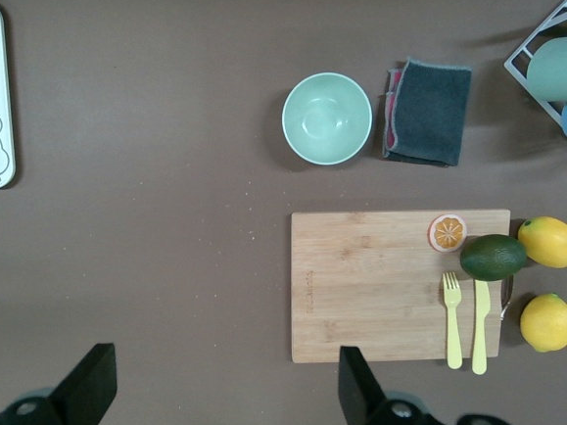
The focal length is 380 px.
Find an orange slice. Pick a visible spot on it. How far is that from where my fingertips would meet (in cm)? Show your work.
Where the fingertips would meet: pixel (231, 355), depth ≈ 16.4 cm
Orange slice: pixel (448, 229), depth ≈ 56.1 cm
Ahead = object depth − fingertip depth = 56.1 − 16.4 = 39.7 cm
Right of the fingertips ≈ 29.6 cm
Down from the fingertips ≈ -4.1 cm
Straight-line distance = √(ahead² + right² + down²) = √(39.7² + 29.6² + (-4.1)²) = 49.7 cm
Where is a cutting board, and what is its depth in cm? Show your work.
Position in the image: (367, 269)
Edges: (399, 212), (402, 360)
Apparent size = √((402 − 399)² + (360 − 212)²) = 148 px
Physical size ≈ 23.6 cm
Distance = focal length × physical size / apparent size = 380 × 23.6 / 148 = 60.6 cm
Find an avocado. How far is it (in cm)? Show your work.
Position in the image: (492, 257)
Edges: (493, 234), (493, 280)
Apparent size = 280 − 234 = 46 px
Physical size ≈ 6.4 cm
Distance = focal length × physical size / apparent size = 380 × 6.4 / 46 = 52.9 cm
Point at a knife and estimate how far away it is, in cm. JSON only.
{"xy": [483, 298], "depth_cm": 57.8}
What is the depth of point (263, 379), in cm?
61.5
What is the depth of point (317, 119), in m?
0.539
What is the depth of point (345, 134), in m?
0.532
